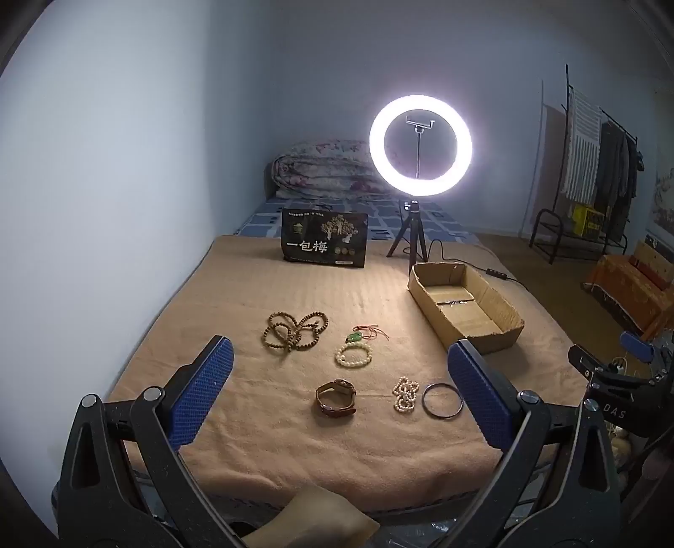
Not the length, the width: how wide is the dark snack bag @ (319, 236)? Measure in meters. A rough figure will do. About 0.14 m.
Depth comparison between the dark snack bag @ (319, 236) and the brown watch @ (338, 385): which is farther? It's the dark snack bag.
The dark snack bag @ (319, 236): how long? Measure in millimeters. It measures roughly 232 mm.
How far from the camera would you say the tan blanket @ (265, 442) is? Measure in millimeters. It's 276 mm away.
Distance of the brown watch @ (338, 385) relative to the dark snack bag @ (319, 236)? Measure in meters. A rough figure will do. It comes to 0.42 m.
